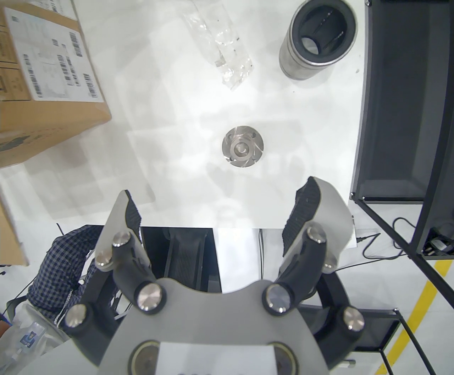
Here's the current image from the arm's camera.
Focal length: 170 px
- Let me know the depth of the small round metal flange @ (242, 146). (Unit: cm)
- The depth is 23.4cm.
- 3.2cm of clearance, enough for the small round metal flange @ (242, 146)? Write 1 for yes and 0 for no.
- 0
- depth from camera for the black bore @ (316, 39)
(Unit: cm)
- I'd estimate 16.7cm.
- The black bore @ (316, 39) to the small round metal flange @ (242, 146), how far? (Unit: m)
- Best guess: 0.144m.
